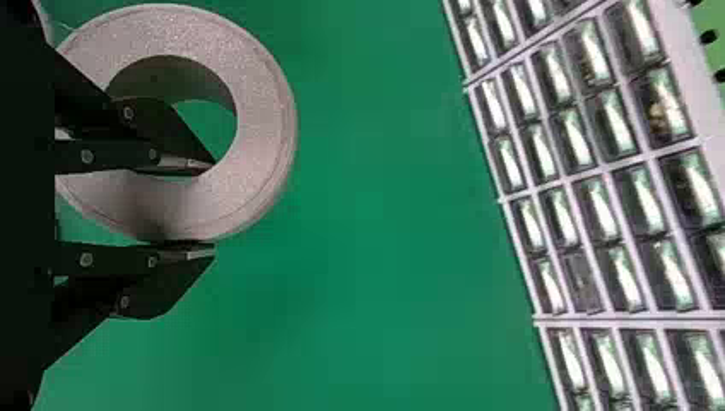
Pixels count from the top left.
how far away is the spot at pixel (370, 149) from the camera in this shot Roughly 0.39 meters.
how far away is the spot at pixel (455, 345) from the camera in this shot Roughly 0.39 meters.
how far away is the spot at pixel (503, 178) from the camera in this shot Roughly 0.49 meters.
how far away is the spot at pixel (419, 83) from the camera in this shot Roughly 0.47 meters.
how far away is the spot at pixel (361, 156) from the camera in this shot Roughly 0.38 meters.
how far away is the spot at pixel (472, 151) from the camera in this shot Roughly 0.50 meters.
